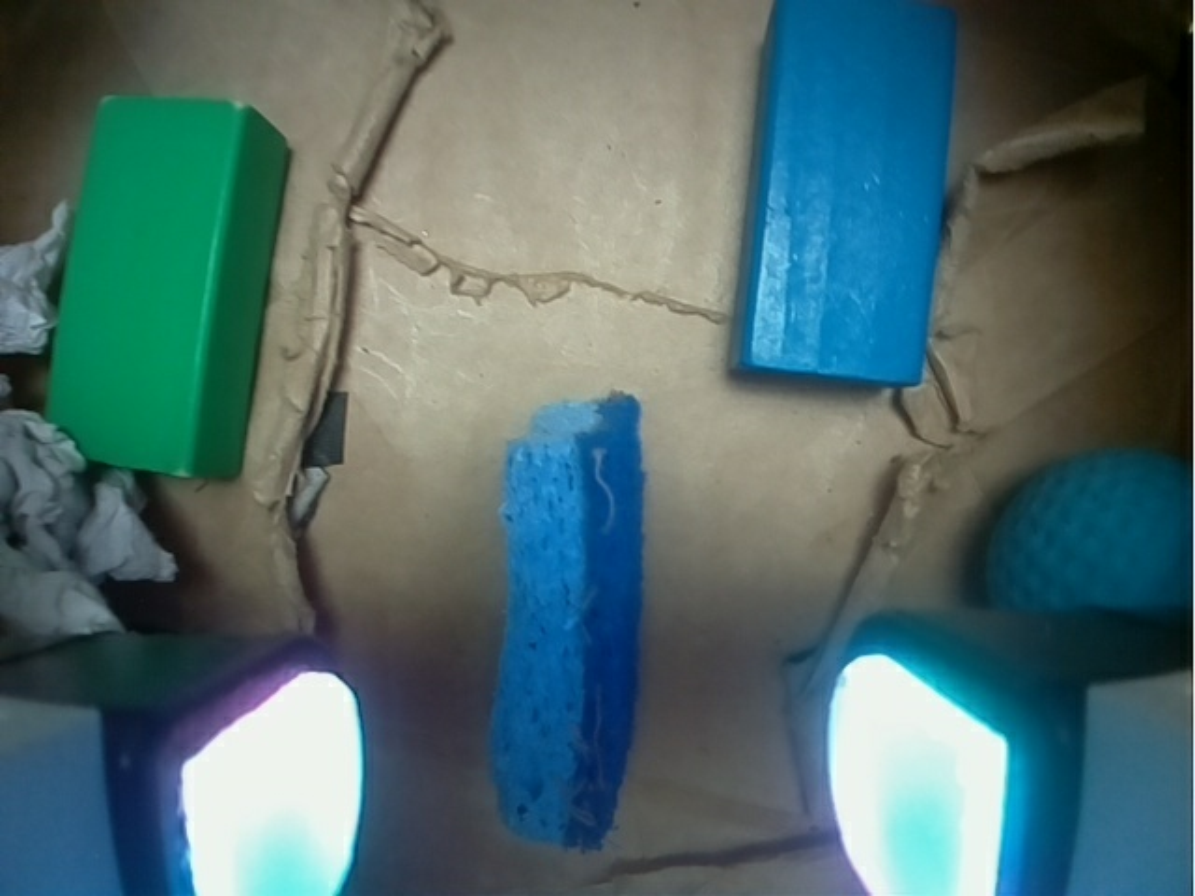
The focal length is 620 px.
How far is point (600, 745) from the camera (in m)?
0.092
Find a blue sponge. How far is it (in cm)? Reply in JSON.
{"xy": [570, 615], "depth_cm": 8.9}
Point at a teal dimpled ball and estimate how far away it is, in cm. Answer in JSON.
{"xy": [1093, 532], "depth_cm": 8.3}
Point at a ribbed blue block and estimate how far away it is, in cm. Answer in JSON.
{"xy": [844, 185], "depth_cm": 9.3}
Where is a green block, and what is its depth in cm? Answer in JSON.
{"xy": [163, 284], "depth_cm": 9.4}
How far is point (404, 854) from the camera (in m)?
0.120
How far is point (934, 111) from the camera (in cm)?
9.1
